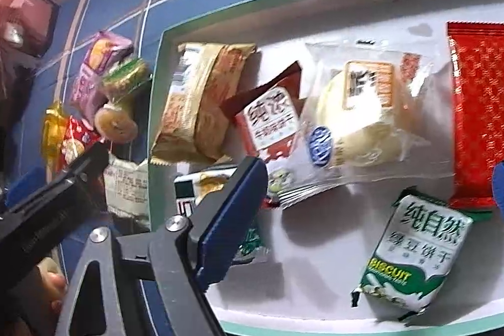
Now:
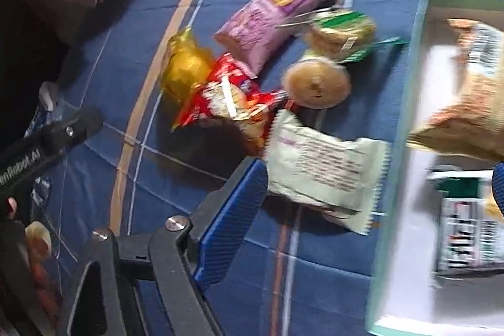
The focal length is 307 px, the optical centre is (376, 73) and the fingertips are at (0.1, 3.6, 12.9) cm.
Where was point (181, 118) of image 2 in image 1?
[58, 172]
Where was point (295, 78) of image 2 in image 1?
[102, 125]
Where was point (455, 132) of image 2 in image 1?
[172, 145]
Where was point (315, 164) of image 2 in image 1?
[122, 186]
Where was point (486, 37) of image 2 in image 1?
[187, 56]
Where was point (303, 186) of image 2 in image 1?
[120, 204]
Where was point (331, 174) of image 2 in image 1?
[130, 192]
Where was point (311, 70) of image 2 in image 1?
[106, 116]
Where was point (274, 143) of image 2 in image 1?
[104, 176]
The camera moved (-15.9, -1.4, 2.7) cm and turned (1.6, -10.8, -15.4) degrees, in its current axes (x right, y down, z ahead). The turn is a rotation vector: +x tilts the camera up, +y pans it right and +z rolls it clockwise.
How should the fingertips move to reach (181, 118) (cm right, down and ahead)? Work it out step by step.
Same point in image 1: (58, 172)
Lens distortion: too large to triangulate
Depth by eye ≈ 20.9 cm
Right of the camera ≈ -15.7 cm
Down from the camera ≈ 3.6 cm
Offset = (right, down, depth) - fingertips = (-15.7, 3.6, 20.9) - (0.1, 3.6, 12.9) = (-15.8, 0.0, 8.0) cm
Between the fingers? no
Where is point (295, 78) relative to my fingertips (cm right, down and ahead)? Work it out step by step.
Same point in image 1: (102, 125)
Lens distortion: too large to triangulate
Depth by eye ≈ 21.1 cm
Right of the camera = (x - centre x) × depth / focal length = (295 - 376) × 21.1 / 307 = -5.6 cm
Down from the camera = (y - centre y) × depth / focal length = (78 - 73) × 21.1 / 307 = 0.3 cm
Offset = (right, down, depth) - fingertips = (-5.6, 0.3, 21.1) - (0.1, 3.6, 12.9) = (-5.7, -3.3, 8.2) cm
Between the fingers? no
